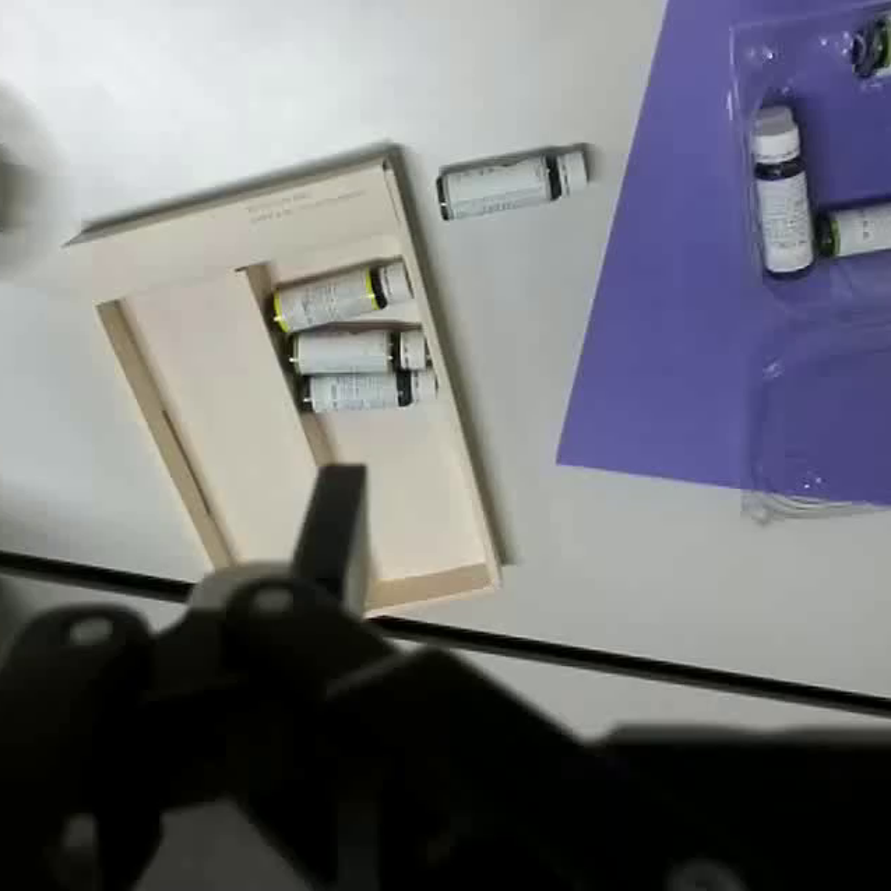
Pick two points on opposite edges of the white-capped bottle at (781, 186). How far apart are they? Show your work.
Real size ≈ 8.7 cm
Edge pixels: (773, 106), (790, 277)
Size in the image = √((790 − 773)² + (277 − 106)²) = 172 px
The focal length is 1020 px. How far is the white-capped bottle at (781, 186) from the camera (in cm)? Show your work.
Distance = focal length × real size / size in the image = 1020 × 8.7 / 172 = 51.6 cm
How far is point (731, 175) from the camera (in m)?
0.550
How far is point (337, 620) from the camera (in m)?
0.112
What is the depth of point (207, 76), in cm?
52.9
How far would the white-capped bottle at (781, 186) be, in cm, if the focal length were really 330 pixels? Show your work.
Distance = focal length × real size / size in the image = 330 × 8.7 / 172 = 16.7 cm
